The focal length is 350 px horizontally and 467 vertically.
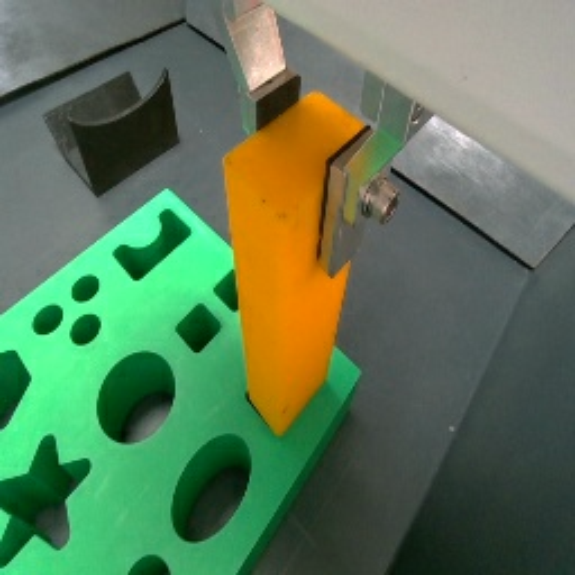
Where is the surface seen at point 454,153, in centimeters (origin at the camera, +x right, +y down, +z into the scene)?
(20.6, -12.1, 41.4)

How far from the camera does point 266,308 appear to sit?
0.153 m

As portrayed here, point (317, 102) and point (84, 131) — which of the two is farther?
point (84, 131)

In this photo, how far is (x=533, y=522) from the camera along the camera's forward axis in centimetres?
16.9

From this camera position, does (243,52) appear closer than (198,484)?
Yes

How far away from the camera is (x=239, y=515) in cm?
21.0

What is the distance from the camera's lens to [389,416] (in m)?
0.295

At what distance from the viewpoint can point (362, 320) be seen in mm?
341

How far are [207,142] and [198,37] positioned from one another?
9.52 inches

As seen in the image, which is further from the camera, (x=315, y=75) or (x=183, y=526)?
(x=315, y=75)

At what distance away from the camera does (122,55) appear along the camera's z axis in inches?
22.67

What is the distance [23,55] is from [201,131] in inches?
10.88

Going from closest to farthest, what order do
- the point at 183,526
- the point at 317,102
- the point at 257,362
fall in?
the point at 317,102, the point at 257,362, the point at 183,526

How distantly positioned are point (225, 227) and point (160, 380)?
0.158 meters

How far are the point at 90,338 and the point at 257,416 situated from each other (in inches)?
5.94

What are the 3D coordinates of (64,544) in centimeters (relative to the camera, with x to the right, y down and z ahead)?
(-14.9, 13.2, 24.0)

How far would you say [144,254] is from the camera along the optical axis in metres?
0.316

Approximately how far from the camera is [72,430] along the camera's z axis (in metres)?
0.230

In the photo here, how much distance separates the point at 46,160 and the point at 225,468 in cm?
38.1

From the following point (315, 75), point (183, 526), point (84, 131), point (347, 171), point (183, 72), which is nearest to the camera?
point (347, 171)

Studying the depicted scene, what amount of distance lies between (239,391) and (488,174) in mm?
340

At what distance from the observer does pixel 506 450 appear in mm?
220

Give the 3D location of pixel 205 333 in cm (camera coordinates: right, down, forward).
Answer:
(-6.5, 2.8, 30.3)
